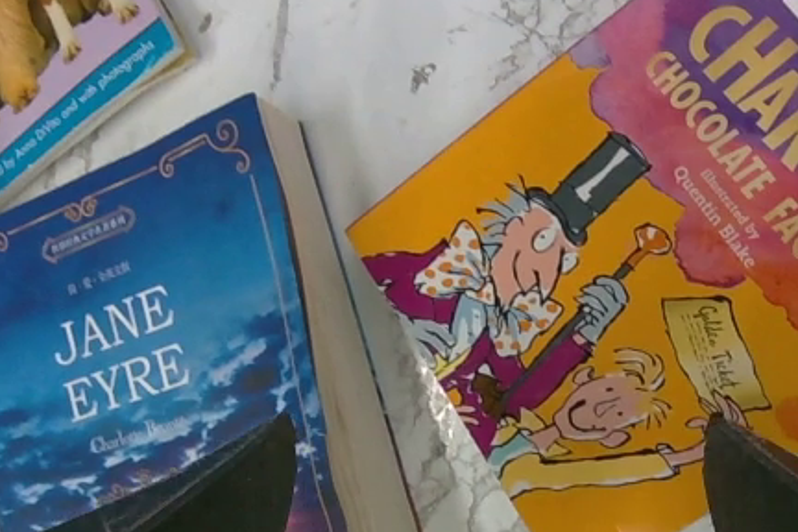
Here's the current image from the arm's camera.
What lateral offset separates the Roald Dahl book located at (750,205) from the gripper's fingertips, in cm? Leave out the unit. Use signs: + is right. 6.7
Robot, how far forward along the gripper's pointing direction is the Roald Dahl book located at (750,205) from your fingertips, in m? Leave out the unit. 0.068
